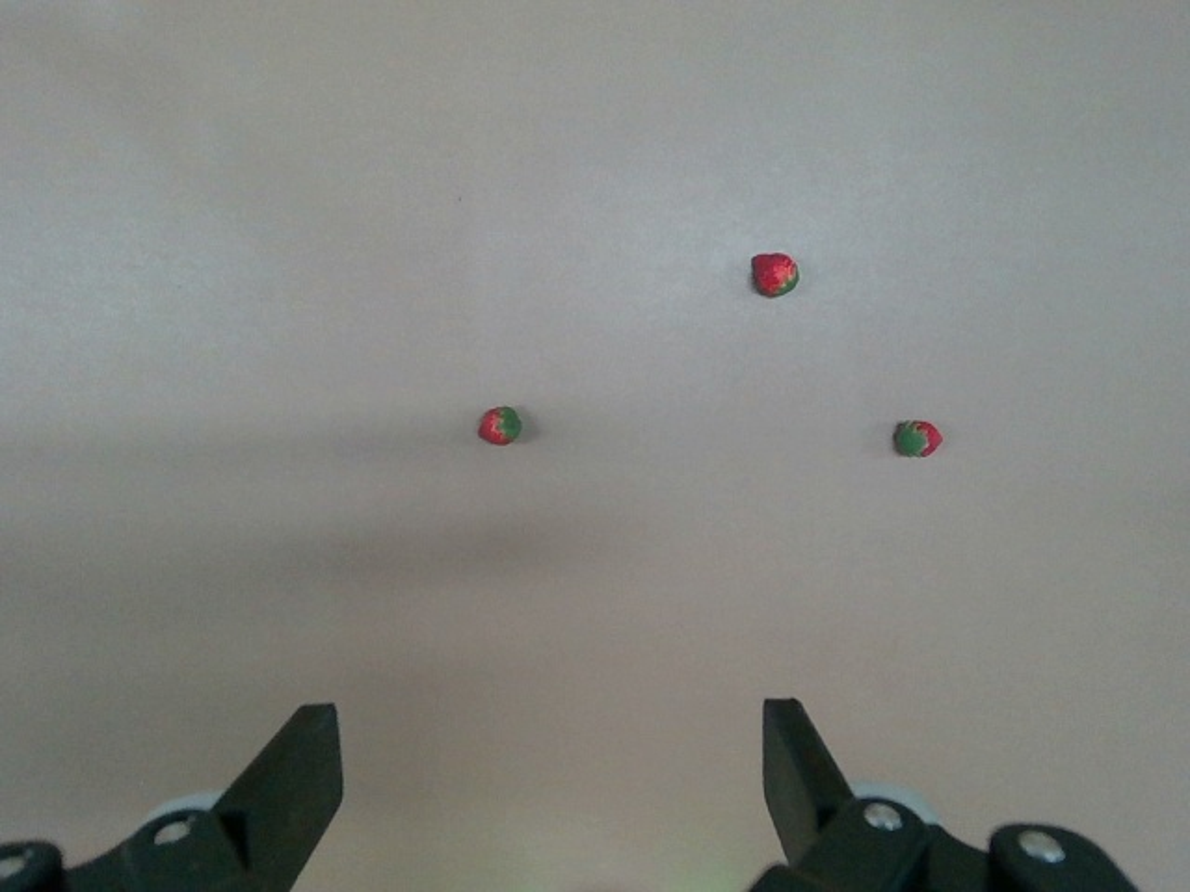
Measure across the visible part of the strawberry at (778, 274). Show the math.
True span ≈ 3.6 cm
Endpoints: (753, 277), (799, 272)
Span in pixels = √((799 − 753)² + (277 − 272)²) = 46 px
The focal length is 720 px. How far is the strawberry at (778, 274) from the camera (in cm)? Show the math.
Distance = focal length × true span ÷ span in pixels = 720 × 3.6 ÷ 46 = 56.3 cm
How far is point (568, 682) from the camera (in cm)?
66.0
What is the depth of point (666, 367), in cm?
60.5
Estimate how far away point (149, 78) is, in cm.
57.1
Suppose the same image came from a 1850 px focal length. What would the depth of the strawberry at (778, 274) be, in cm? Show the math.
Distance = focal length × true span ÷ span in pixels = 1850 × 3.6 ÷ 46 = 144.8 cm
